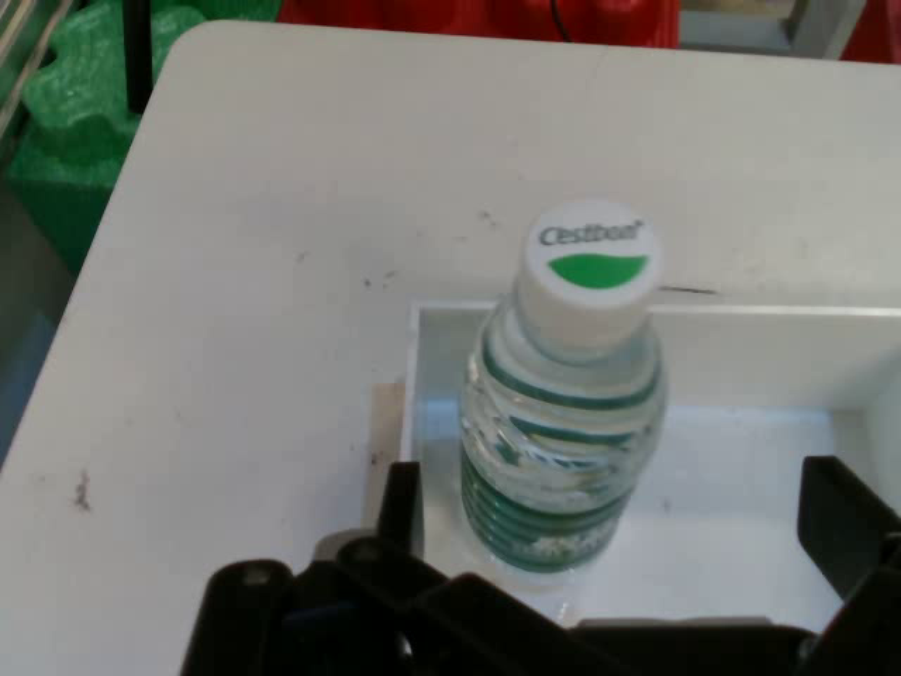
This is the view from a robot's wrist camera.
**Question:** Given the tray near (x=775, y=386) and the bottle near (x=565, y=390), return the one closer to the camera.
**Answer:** Should be the bottle.

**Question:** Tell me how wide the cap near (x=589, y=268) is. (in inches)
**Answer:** Approximately 1.1 in.

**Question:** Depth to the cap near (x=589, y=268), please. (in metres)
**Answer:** Approximately 0.188 m.

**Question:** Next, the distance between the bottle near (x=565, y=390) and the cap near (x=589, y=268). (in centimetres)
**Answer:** They're about 4.0 cm apart.

